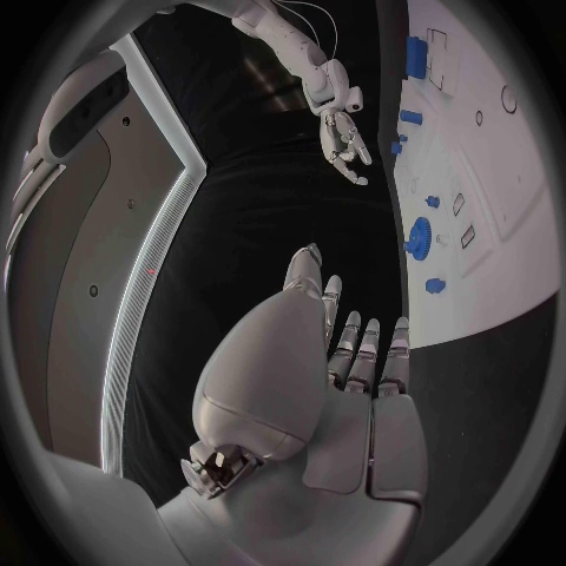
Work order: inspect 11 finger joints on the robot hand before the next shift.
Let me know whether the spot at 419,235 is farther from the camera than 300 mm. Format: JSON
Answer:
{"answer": false}
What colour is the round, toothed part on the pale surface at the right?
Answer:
Blue
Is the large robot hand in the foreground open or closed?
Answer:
Open
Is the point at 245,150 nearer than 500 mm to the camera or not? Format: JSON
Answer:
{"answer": false}
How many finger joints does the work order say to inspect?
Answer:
The work order says to inspect 11 finger joints.
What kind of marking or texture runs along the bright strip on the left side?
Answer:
The strip has a row of fine, closely spaced ridges or lines.
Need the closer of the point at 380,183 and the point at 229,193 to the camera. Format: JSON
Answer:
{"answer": "point at 380,183"}
